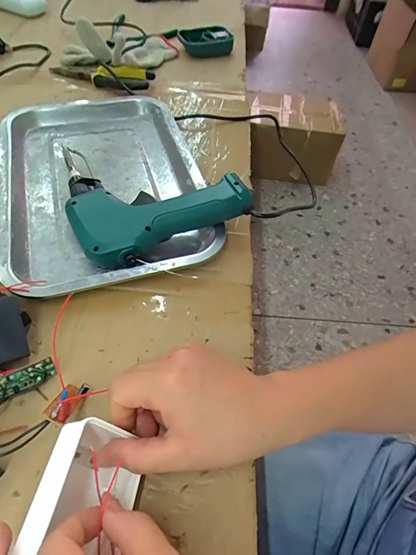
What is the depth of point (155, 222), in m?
0.356
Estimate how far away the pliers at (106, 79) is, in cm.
53.8
